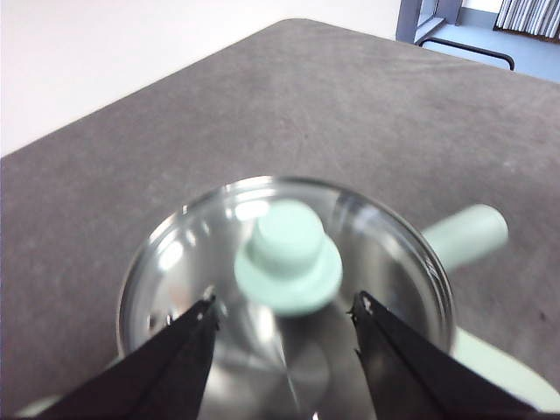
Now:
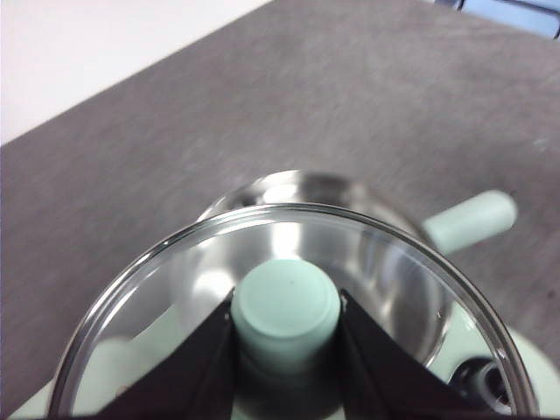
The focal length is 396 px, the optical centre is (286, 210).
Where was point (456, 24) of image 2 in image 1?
[418, 59]
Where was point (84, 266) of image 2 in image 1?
[33, 311]
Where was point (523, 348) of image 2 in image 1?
[524, 372]
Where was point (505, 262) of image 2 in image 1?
[490, 283]
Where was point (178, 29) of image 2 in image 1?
[143, 66]
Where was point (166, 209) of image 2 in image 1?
[128, 245]
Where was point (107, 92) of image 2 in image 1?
[67, 128]
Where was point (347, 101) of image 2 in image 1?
[318, 131]
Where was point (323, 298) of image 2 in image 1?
moved
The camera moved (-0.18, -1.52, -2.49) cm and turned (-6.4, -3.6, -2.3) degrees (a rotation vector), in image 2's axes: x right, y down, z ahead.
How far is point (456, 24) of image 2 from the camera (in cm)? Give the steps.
Same point in image 1: (418, 59)
Lens distortion: small
Without the rotation = (418, 59) rotated by (6.4, 3.6, 2.3) degrees = (461, 8)
Shift in y = 8 - 24 = -16 px
Pixels from centre = 8 - 210 = -202 px
Depth = (focal length * move down - pixels from centre * move ahead) / shift = (396 * (-1.52) - (-202) * (-2.49)) / (-16) = (-601.92 - 502.98) / (-16) = -1104.9 / (-16) = 69.1 cm
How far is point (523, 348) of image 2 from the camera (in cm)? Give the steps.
Same point in image 1: (524, 372)
Lens distortion: small
Without the rotation = (524, 372) rotated by (6.4, 3.6, 2.3) degrees = (543, 337)
Shift in x = 543 - 523 = 20 px
Pixels from centre = 543 - 286 = 257 px
Depth = (focal length * move right - pixels from centre * move ahead) / shift = (396 * (-0.18) - 257 * (-2.49)) / 20 = (-71.28 - (-639.93)) / 20 = 568.65 / 20 = 28.4 cm
